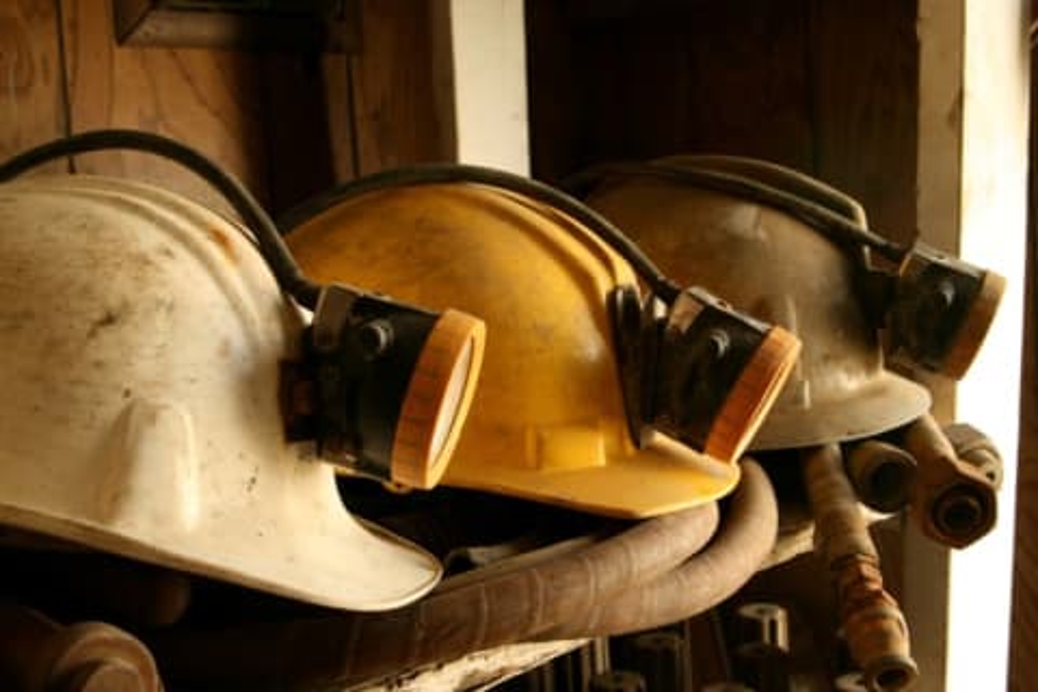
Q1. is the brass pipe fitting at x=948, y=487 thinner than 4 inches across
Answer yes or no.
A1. yes

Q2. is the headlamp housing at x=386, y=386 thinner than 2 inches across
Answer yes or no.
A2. no

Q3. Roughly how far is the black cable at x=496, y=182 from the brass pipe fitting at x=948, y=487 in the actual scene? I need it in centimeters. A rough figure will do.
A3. 28 centimeters

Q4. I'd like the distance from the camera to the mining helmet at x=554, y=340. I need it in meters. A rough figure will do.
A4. 0.83 meters

